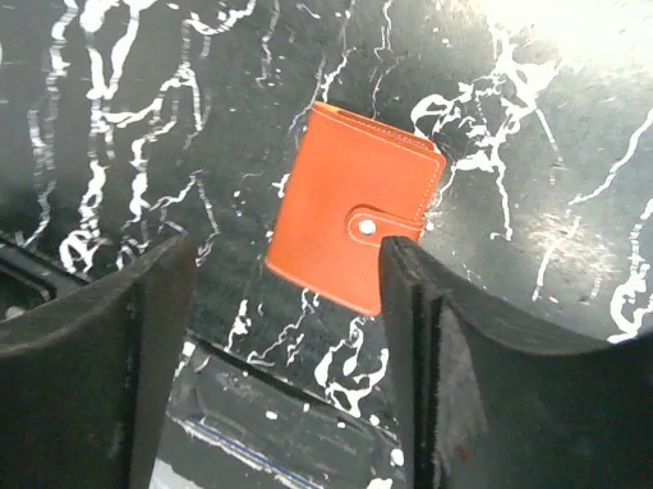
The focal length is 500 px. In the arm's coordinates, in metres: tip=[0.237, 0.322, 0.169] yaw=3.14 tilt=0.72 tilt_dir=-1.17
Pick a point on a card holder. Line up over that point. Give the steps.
Card holder: at (362, 183)
Where the gripper would land: (371, 166)
Gap right in the image ≈ -0.005 m
Gap up in the image ≈ -0.010 m
Image right, in the arm's axes = (cos(yaw), sin(yaw)) = (cos(3.14), sin(3.14)) = (-1.000, 0.002)
Image up, in the arm's axes = (-sin(yaw), cos(yaw)) = (-0.002, -1.000)
Move = gap right × image right + gap up × image up = -0.005 × (-1.000, 0.002) + (-0.010) × (-0.002, -1.000) = (0.005, 0.010) m
New position = tip + move = (0.237, 0.322) + (0.005, 0.010) = (0.242, 0.332) m
Length of the move = √(0.005² + 0.010²) = 0.011 m
Lined up before moving (within 0.02 m)? 0.011 < 0.02, so yes
